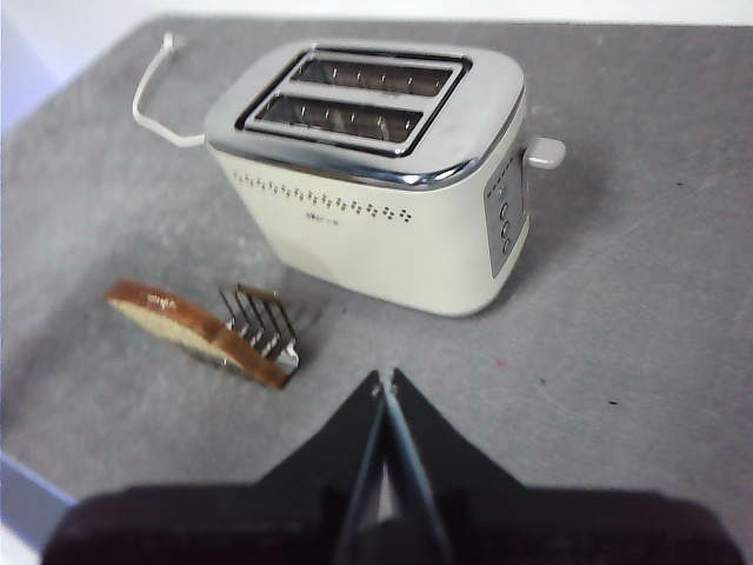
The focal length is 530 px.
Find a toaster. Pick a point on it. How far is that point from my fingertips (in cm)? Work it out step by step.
Where the fingertips would meet: at (390, 408), depth ≈ 12.3 cm
Toaster: at (377, 187), depth ≈ 35.8 cm
Forward = object depth - fingertip depth = 35.8 - 12.3 = 23.5 cm
Right of the fingertips ≈ -0.7 cm
Down from the fingertips ≈ -9.3 cm
Straight-line distance = √(forward² + right² + down²) = √(23.5² + (-0.7)² + (-9.3)²) = 25.3 cm
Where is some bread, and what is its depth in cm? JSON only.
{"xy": [187, 327], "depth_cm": 37.7}
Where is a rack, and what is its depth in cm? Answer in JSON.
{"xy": [261, 324], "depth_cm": 51.6}
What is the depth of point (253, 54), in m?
0.867
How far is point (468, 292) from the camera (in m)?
0.437
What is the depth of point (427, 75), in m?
0.411
